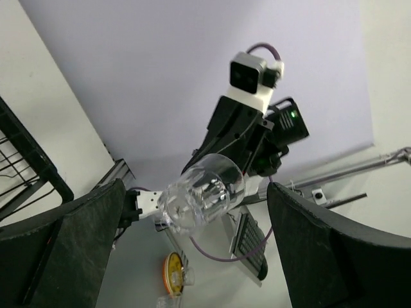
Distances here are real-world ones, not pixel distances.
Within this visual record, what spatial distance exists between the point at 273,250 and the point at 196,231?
0.970 meters

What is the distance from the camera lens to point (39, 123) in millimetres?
614

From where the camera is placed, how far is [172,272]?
0.931 metres

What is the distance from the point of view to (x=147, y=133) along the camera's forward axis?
2.874ft

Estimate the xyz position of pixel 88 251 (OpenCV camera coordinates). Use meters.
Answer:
(-0.049, 0.040, 0.104)

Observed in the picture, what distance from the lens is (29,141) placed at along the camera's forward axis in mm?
497

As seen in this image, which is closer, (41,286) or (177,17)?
(41,286)

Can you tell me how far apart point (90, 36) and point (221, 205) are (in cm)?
75.4

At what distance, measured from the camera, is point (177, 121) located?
85.2 centimetres

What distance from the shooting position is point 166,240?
1.035 meters

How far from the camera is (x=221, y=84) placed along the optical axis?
31.36 inches

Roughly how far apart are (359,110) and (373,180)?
30.9cm

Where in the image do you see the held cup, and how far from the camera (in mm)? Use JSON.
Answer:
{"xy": [202, 196], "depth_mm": 220}

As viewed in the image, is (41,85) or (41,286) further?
(41,85)

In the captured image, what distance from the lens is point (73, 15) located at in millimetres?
733

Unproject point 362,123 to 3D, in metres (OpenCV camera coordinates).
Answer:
(0.528, -0.108, 0.836)

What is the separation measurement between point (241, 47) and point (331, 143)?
452mm
